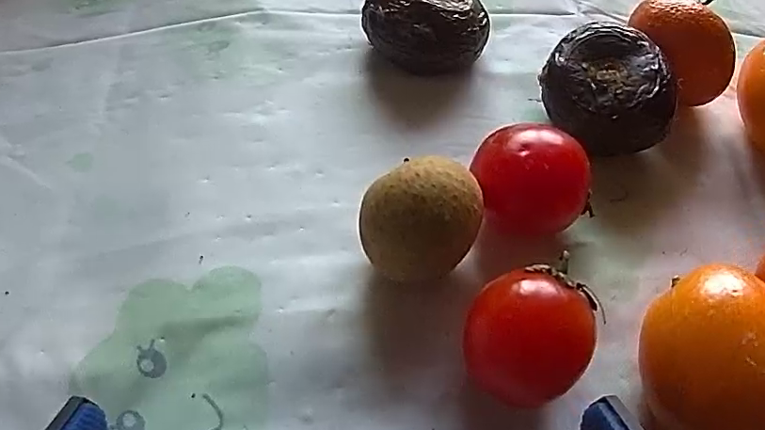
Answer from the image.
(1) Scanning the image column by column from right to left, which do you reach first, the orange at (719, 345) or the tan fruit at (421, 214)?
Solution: The orange.
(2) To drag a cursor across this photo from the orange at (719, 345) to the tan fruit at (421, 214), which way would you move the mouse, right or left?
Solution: Left.
